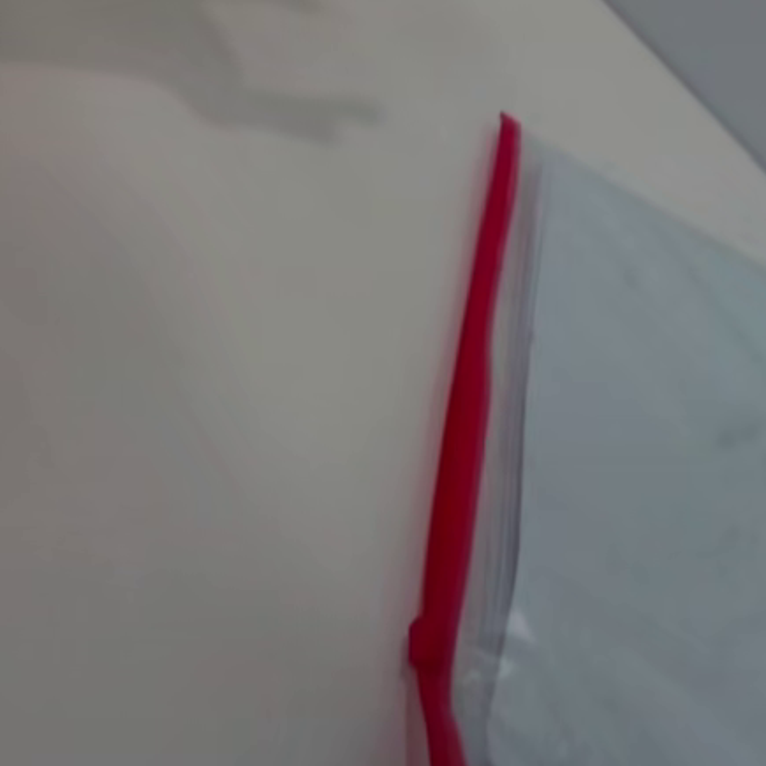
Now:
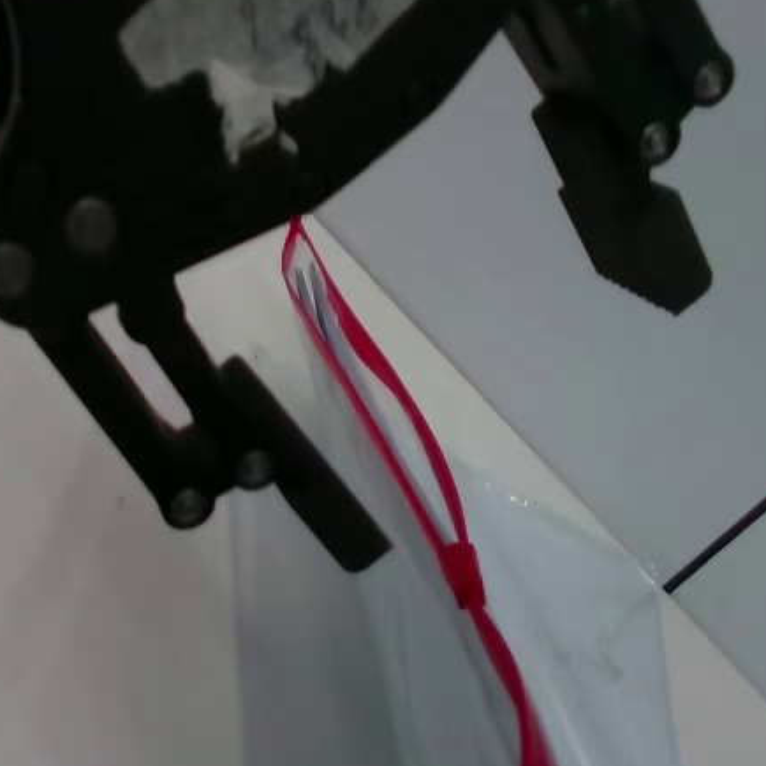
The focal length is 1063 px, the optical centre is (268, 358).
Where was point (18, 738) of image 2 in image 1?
[418, 429]
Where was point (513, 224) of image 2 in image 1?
out of view
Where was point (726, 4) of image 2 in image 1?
out of view
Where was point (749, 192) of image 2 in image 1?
out of view
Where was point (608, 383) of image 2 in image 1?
out of view
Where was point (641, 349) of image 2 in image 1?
out of view
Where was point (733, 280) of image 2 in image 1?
out of view
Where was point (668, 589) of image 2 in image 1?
out of view
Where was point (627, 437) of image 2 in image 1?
out of view
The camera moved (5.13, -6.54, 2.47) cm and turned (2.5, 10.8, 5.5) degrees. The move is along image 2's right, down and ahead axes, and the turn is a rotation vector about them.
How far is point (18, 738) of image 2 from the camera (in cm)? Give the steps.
Same point in image 1: (418, 429)
Lens distortion: small
With the camera's turn undone = (418, 429) rotated by (-2.5, -10.8, -5.5) degrees = (225, 470)
Disparity in y = 470 - 738 = -268 px
Pixels from centre = 470 - 358 = 112 px
Depth = (focal length * move down - pixels from centre * move ahead) / disparity = (1063 * (-6.54) - 112 * 2.47) / (-268) = (-6952.02 - 276.64) / (-268) = -7228.66 / (-268) = 27.0 cm
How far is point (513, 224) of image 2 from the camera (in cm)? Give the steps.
Same point in image 1: out of view, so can't triangulate
Depth ≈ 45.6 cm
